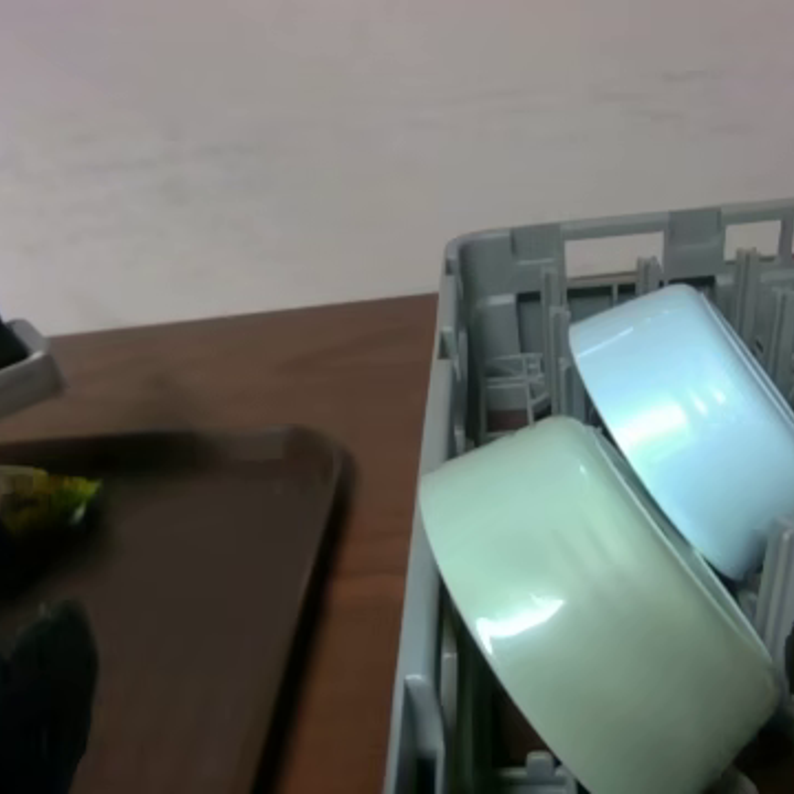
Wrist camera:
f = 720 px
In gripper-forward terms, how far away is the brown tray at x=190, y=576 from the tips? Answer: Still 209 millimeters.
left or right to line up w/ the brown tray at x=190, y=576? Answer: Left!
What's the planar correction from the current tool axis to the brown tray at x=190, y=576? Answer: Move the gripper 120 millimeters to the left and 157 millimeters down.
